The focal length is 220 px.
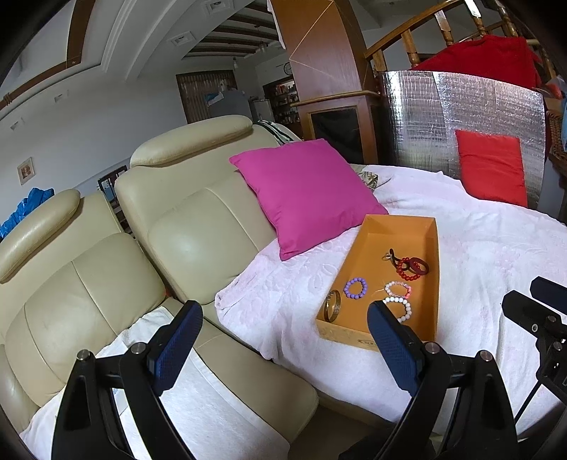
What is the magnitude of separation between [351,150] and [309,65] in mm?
540

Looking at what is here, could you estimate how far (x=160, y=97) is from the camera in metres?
3.049

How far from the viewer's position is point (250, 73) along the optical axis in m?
4.381

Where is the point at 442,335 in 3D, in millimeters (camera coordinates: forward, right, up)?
(280, 280, -164)

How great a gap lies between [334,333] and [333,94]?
109.9 centimetres

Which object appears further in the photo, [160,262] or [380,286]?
[160,262]

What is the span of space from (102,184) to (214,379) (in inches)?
94.72

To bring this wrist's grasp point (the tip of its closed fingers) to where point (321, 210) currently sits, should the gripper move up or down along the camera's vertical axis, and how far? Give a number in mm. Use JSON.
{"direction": "up", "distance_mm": 126}

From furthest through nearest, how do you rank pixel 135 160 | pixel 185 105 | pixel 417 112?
pixel 185 105 > pixel 417 112 > pixel 135 160

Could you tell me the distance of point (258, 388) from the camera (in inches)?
12.61

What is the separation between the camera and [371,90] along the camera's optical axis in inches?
34.68

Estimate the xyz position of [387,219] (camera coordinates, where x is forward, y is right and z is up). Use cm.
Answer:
(54.9, 28.6, 6.5)

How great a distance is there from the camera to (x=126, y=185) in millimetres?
571

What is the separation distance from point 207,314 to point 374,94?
1.227m

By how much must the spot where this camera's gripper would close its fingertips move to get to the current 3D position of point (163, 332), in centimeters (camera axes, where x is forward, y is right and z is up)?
(-5.0, -5.2, -0.5)

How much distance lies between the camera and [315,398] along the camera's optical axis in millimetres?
333

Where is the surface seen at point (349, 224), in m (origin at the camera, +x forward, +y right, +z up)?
(0.625, 0.198, 0.054)

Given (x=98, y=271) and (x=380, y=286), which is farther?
(x=98, y=271)

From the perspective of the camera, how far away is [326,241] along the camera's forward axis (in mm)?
621

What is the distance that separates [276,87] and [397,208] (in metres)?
5.167

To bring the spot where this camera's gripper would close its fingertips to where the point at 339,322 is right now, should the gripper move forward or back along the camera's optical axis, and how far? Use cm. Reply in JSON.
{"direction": "forward", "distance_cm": 25.3}

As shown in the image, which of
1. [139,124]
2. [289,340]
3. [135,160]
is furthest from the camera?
[139,124]

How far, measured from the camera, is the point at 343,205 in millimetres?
617

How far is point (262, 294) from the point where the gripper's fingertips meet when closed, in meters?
0.402

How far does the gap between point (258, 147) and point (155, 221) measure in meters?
0.533

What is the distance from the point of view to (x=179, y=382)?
1.044 ft
